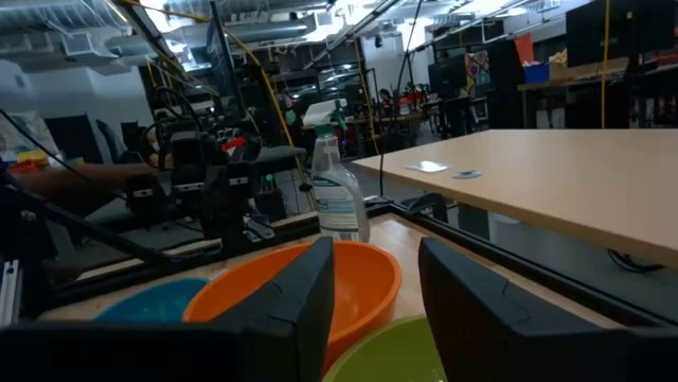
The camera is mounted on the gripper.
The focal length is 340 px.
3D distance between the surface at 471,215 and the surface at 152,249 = 705mm.
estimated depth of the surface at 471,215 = 794mm.
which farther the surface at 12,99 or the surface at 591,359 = The surface at 12,99.
